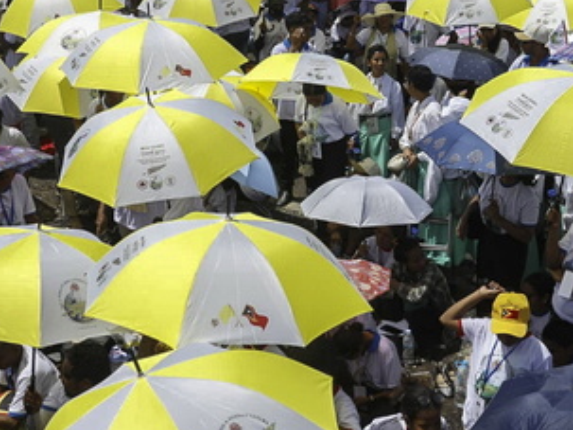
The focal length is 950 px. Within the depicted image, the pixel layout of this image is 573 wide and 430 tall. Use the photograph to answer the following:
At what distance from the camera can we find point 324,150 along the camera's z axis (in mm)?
8007

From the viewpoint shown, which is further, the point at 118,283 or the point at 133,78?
the point at 133,78

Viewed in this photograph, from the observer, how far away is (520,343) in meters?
4.75

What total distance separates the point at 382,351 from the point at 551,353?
0.94 meters

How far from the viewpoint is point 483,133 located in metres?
5.58

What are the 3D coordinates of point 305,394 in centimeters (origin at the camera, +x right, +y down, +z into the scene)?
(8, 69, 372)

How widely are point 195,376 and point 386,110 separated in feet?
15.6

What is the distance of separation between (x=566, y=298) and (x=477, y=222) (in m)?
1.47

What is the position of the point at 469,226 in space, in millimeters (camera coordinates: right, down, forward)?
(1344, 81, 6833)

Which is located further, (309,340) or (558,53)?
(558,53)

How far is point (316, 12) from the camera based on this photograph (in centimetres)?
1196

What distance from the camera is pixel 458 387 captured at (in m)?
5.79

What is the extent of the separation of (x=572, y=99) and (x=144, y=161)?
2512mm

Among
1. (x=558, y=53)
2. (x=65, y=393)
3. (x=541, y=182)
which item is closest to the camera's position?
(x=65, y=393)

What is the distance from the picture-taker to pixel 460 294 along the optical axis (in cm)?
760

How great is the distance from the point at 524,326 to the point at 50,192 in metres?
6.41

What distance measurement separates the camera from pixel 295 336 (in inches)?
165

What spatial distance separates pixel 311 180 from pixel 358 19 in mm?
2328

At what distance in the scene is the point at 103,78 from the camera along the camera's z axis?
6904mm

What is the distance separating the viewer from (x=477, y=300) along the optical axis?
524 cm

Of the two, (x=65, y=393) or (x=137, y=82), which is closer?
(x=65, y=393)

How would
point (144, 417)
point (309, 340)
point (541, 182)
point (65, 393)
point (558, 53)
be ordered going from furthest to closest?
1. point (558, 53)
2. point (541, 182)
3. point (65, 393)
4. point (309, 340)
5. point (144, 417)

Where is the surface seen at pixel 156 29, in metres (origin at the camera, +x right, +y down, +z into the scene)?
(-0.98, -1.41, 7.18)
